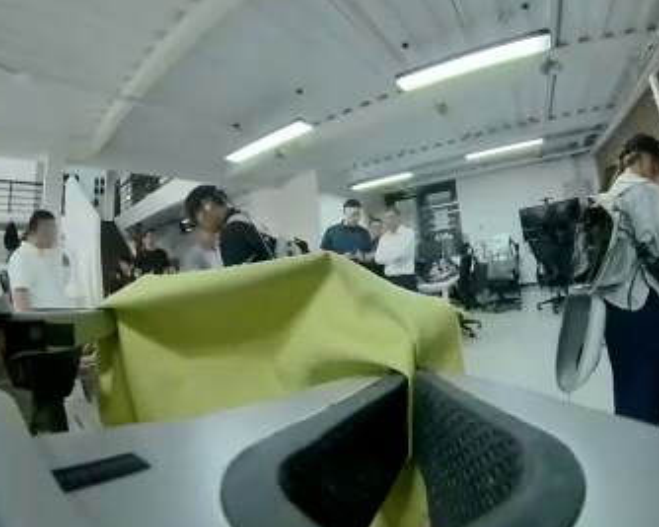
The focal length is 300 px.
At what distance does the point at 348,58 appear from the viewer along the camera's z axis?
7.396 feet

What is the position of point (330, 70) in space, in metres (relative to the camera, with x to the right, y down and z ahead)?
(-0.071, -1.747, 2.432)

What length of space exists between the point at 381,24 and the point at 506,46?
958mm

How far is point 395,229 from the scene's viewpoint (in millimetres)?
3110

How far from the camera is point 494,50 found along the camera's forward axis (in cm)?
151.9

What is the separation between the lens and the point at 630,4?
1017 millimetres

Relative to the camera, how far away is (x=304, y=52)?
2.177 m

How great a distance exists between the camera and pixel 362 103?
3067 mm

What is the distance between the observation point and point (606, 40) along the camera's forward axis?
4.820 feet

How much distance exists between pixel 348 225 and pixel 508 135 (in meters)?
2.990

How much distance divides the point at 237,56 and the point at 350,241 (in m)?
2.020

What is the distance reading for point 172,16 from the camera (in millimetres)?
1638

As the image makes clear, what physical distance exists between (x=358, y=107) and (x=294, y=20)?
4.810ft

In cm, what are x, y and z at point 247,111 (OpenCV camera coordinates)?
(-97.0, -163.3, 312.0)

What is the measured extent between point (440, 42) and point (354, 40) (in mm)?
747

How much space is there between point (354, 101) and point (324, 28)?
1.182 meters

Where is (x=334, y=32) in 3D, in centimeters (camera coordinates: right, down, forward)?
(-5.7, -175.3, 193.4)

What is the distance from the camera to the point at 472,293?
10.880 ft
